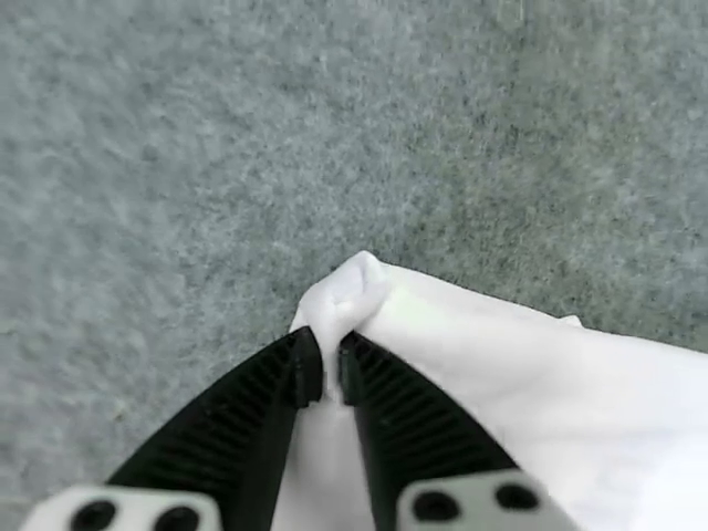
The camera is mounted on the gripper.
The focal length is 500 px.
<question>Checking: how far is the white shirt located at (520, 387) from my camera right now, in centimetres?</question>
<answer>13.6 cm</answer>
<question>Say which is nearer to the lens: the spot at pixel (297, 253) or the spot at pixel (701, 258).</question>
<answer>the spot at pixel (297, 253)</answer>
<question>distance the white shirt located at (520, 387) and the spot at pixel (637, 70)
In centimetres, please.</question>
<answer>9.3 cm</answer>
